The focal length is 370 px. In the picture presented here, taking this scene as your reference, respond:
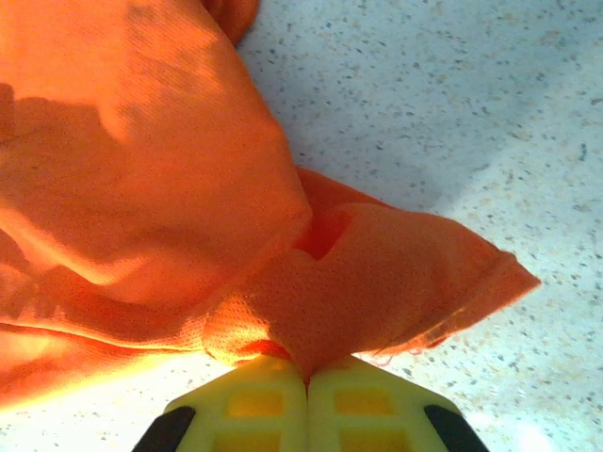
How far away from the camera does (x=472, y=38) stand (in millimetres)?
179

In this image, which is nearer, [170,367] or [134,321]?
[134,321]

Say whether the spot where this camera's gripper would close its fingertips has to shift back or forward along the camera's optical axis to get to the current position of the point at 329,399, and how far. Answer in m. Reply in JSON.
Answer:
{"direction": "back", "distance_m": 0.027}

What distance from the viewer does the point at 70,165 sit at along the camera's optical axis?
0.605 ft

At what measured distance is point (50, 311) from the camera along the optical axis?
17.7 cm

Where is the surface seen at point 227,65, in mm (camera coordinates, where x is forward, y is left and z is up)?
(168, 34, 75)

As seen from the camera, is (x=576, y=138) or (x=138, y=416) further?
(x=138, y=416)

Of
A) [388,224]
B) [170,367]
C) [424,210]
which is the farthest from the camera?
[170,367]

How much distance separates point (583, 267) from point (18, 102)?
29.9 cm

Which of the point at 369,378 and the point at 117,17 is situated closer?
the point at 369,378

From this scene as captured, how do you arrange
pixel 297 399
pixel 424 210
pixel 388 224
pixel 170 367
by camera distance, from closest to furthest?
pixel 297 399 → pixel 388 224 → pixel 424 210 → pixel 170 367

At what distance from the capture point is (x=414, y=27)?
0.18 meters

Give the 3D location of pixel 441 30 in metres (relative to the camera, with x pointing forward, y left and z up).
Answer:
(0.182, -0.069, 0.099)

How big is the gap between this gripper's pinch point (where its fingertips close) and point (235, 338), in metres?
0.02

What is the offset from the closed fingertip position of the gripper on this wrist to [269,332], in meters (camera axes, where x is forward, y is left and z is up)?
(-0.008, 0.009, 0.011)

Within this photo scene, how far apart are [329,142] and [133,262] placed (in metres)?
0.11

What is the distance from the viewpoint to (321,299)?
91 millimetres

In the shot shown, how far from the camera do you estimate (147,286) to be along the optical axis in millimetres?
160

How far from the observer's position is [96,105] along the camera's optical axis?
0.596 ft

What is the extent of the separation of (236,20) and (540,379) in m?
0.24

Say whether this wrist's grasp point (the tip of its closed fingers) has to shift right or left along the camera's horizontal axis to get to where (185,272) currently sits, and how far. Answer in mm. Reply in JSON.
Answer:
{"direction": "left", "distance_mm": 51}

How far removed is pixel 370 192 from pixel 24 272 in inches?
7.41

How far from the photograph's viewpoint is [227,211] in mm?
162

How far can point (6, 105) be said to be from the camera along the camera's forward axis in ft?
0.66

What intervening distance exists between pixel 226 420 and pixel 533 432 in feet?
0.58

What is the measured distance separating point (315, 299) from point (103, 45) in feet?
0.55

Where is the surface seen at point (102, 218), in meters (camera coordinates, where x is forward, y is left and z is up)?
(0.172, 0.094, 0.005)
